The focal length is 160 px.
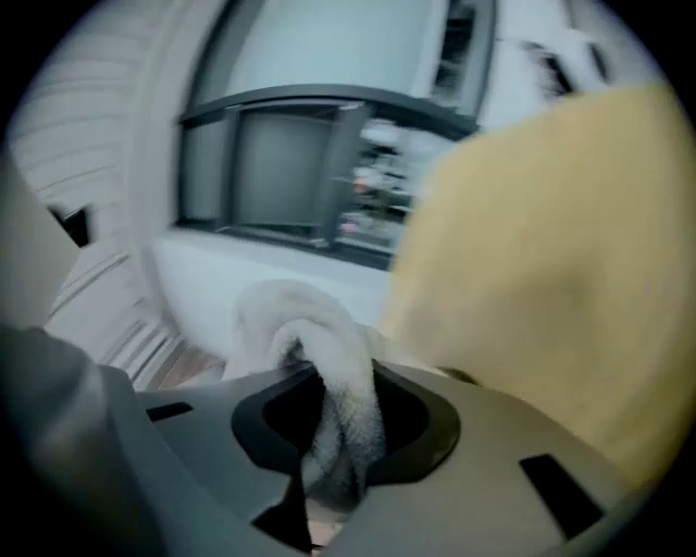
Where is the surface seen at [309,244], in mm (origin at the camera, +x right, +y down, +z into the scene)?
(-256, -227, 1032)

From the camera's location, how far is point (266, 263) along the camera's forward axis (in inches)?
32.94

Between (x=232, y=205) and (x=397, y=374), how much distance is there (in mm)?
1456

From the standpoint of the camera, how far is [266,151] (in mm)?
916

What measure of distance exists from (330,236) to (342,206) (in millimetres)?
205

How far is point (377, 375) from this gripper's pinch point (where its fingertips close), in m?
0.034

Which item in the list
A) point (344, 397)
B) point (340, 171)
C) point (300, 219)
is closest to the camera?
point (344, 397)

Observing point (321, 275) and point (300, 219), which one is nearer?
point (321, 275)

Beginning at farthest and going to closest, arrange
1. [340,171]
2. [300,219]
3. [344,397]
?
[300,219]
[340,171]
[344,397]

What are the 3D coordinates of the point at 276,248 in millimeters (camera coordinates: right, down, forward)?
(-462, -197, 992)

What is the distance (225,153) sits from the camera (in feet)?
2.646

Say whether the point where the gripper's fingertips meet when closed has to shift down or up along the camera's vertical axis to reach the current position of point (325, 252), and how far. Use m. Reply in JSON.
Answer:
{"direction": "up", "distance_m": 0.222}

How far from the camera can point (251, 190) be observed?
3.436 feet

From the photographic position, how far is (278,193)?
107.6cm

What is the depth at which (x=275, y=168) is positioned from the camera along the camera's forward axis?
38.71 inches

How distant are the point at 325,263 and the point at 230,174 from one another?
0.972m

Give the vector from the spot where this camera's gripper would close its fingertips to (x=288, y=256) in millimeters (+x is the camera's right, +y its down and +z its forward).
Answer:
(-352, -191, 833)

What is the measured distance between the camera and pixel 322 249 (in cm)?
104.1

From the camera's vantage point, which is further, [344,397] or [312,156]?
[312,156]

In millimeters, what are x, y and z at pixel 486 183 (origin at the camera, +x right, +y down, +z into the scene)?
(184, -128, 163)

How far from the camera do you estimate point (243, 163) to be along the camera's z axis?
3.070 ft

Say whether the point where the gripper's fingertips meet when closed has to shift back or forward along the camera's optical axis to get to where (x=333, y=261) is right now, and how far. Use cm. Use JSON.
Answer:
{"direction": "forward", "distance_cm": 86.4}

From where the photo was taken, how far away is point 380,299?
2.731ft

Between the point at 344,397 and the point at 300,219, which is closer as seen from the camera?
the point at 344,397

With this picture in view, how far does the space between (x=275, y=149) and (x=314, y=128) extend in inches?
12.02

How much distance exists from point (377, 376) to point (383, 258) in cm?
103.4
